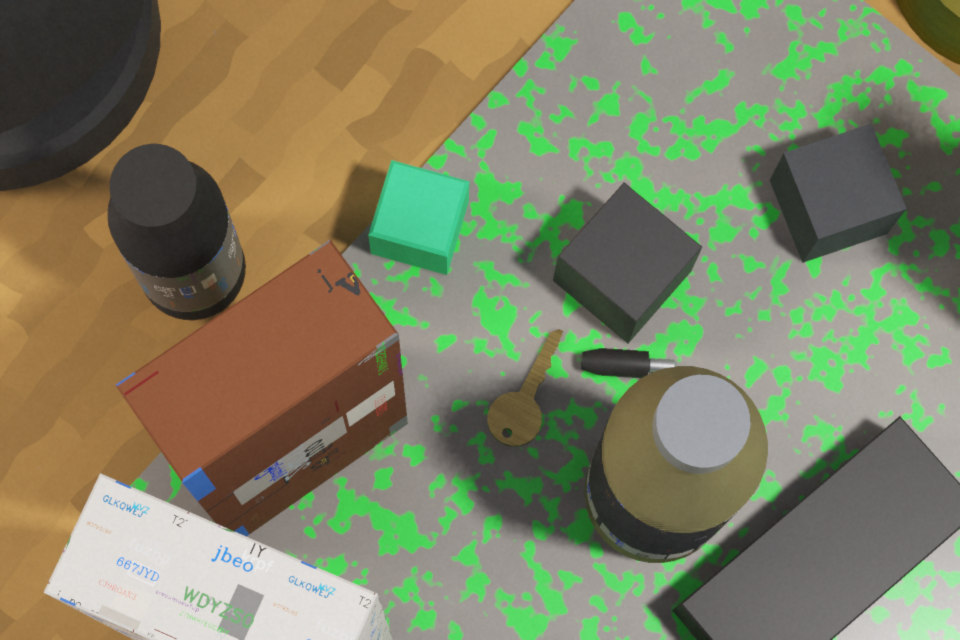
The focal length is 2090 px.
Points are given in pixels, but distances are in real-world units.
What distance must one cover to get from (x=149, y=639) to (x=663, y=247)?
26.8 cm

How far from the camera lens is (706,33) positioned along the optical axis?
0.860 meters

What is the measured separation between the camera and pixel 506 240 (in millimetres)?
839

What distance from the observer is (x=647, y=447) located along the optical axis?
2.252 ft

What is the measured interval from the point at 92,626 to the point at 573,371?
21.1 cm

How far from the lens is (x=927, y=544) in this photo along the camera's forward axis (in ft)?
2.577

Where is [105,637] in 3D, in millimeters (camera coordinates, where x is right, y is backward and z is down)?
(-144, -804, 122)

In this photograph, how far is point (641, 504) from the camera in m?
0.703

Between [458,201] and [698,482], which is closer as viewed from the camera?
[698,482]

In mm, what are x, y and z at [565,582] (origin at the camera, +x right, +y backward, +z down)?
(33, -809, 101)

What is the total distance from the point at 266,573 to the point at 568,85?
0.988 feet

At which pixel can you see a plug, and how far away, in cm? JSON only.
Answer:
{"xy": [622, 362], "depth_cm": 81.7}

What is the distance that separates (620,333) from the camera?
825mm

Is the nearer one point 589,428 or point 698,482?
point 698,482

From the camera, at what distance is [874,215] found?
2.643 ft

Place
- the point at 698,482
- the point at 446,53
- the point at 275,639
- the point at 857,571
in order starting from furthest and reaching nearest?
the point at 446,53 → the point at 857,571 → the point at 698,482 → the point at 275,639

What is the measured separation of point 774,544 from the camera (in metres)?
0.785

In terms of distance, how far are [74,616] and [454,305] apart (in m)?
0.191
